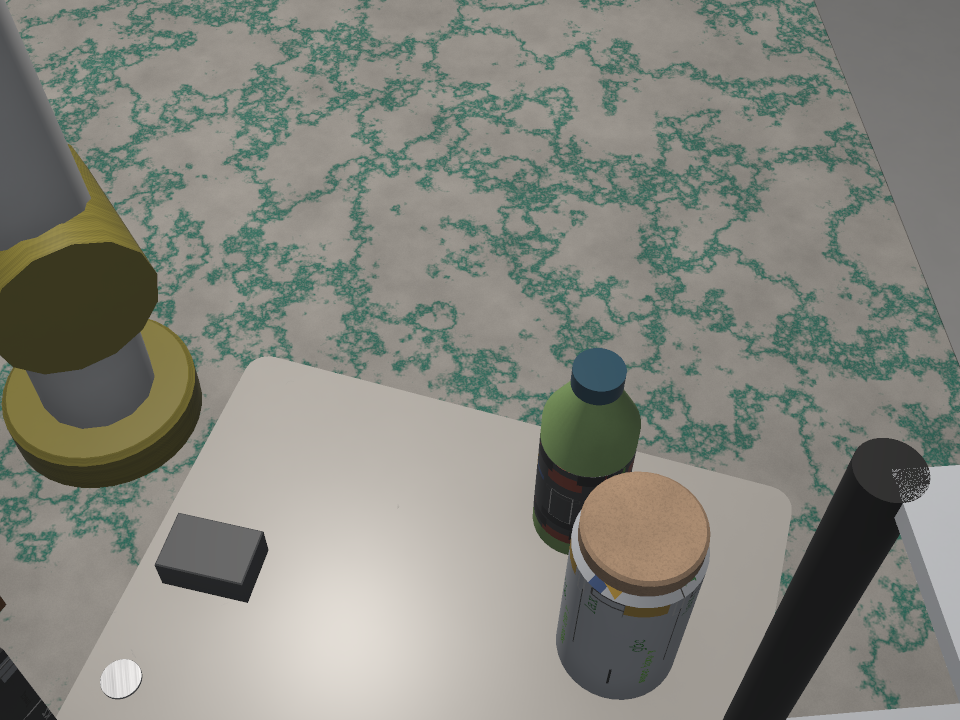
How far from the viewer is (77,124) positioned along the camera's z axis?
0.994 meters

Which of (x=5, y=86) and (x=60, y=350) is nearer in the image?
(x=5, y=86)

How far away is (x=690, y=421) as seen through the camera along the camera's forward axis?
81.3cm

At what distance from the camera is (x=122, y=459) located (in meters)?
0.752

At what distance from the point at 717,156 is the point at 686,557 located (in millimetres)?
494

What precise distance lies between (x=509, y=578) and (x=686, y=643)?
0.381 ft

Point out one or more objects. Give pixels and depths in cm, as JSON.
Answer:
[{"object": "jar", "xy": [631, 583], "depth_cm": 57.1}, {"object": "bottle", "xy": [582, 442], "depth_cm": 65.1}]

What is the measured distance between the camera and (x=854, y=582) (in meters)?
0.353

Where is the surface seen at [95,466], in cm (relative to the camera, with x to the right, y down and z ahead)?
(-24.9, 6.9, 74.9)

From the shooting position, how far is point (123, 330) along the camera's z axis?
686mm

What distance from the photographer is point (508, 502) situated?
2.521 ft

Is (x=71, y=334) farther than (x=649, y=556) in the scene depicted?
Yes

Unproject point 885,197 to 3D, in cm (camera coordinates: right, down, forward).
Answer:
(33.4, -13.4, 95.2)

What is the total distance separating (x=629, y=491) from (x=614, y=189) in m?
0.411

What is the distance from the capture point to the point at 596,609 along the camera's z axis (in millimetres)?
603

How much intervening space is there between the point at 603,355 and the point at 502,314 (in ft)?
0.781

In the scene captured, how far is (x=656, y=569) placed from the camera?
57.4cm

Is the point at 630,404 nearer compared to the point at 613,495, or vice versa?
the point at 613,495
